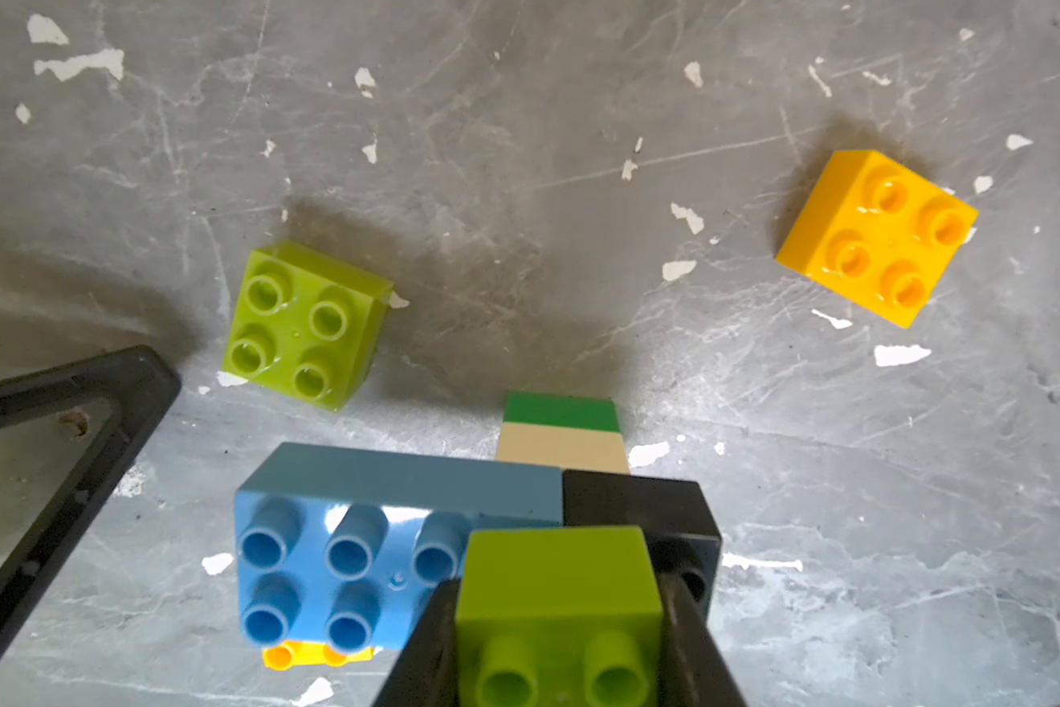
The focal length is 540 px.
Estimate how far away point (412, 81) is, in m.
0.144
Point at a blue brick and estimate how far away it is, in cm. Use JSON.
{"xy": [353, 523], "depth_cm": 10.2}
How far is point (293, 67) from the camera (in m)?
0.143
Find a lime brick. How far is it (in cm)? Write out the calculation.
Pixel: (557, 620)
Endpoints: (458, 652), (658, 652)
Size in the image = 658 - 458 = 200 px
Actual size ≈ 2.8 cm
Depth = focal length * actual size / size in the image = 540 * 2.8 / 200 = 7.6 cm
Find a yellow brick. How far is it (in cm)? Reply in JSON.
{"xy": [878, 231], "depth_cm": 13.5}
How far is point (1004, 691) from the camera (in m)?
0.188
